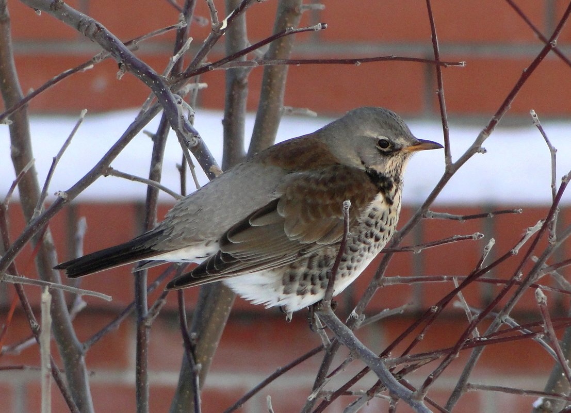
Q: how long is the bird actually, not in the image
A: 25.4 centimeters, roughly.
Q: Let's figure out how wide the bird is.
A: Maybe 10.3 centimeters.
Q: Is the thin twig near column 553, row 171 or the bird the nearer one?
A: Should be the thin twig.
